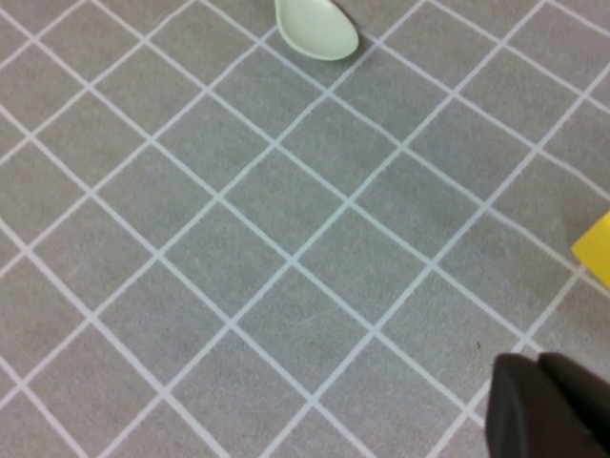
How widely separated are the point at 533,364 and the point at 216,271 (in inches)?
6.84

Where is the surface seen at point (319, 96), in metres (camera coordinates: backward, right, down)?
(-0.292, 0.008, -0.074)

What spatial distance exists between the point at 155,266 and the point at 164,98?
0.09 meters

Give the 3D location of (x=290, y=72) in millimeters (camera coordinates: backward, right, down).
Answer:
(-298, -7, -88)

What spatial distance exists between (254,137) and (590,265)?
0.16 metres

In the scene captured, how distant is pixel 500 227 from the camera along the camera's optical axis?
0.852 ft

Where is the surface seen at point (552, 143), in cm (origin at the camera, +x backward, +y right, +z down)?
(-27.4, 11.7, -4.7)

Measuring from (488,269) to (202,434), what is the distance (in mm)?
139

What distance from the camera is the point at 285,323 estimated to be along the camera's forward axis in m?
0.25

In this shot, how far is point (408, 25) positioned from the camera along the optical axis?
1.000ft

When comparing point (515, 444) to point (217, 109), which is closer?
point (515, 444)

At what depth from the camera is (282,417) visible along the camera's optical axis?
23.6 centimetres

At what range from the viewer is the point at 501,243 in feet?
0.84

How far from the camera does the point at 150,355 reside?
24.9 centimetres

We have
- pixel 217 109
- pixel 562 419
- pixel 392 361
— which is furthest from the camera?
pixel 217 109

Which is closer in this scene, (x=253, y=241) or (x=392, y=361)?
(x=392, y=361)

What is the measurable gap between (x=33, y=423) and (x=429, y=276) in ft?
0.58

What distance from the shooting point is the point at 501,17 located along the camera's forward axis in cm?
30.3

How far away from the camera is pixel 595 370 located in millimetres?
235

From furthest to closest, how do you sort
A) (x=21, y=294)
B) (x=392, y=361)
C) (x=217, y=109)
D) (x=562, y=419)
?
1. (x=217, y=109)
2. (x=21, y=294)
3. (x=392, y=361)
4. (x=562, y=419)

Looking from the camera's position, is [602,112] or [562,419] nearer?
[562,419]

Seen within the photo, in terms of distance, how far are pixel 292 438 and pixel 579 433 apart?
6.39 inches

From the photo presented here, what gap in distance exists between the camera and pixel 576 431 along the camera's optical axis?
0.282ft
